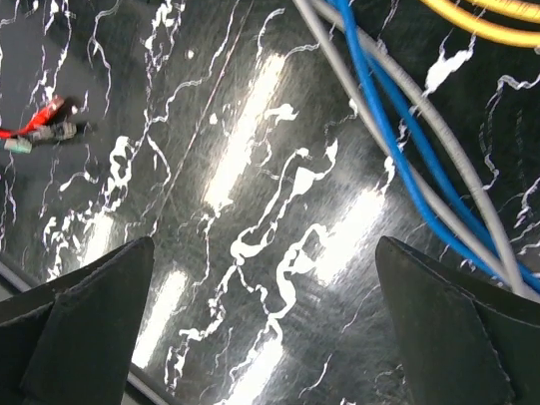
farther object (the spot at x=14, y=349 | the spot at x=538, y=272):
The spot at x=538, y=272
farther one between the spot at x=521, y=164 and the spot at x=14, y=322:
The spot at x=521, y=164
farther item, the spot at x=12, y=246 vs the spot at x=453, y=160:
The spot at x=12, y=246
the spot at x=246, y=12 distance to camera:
25.7 cm
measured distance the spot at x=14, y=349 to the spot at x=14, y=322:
0.6 cm
